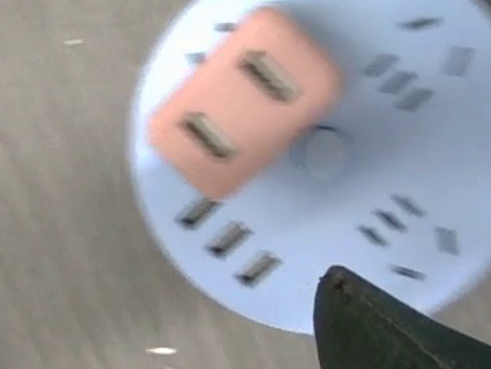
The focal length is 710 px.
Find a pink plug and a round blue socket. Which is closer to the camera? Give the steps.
Pink plug: pixel (243, 103), depth ≈ 14.8 cm
Round blue socket: pixel (426, 168), depth ≈ 18.8 cm
Comparison: 14.8 < 18.8
Closer to the camera: pink plug
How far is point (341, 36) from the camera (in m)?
0.184
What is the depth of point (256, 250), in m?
0.204
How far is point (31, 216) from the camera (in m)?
0.250
